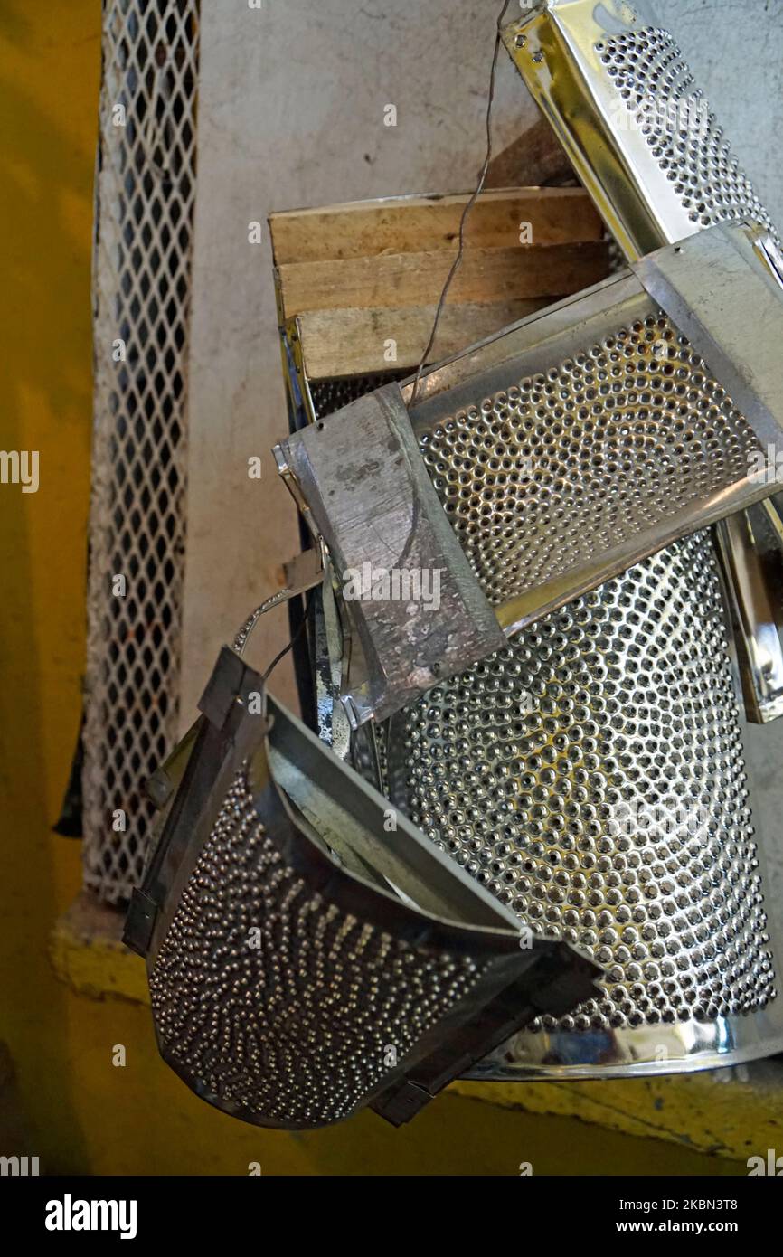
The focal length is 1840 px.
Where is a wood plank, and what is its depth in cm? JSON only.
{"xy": [432, 222], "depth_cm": 64.9}
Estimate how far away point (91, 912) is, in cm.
88.2
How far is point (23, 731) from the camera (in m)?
0.96
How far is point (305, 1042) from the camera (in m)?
0.57
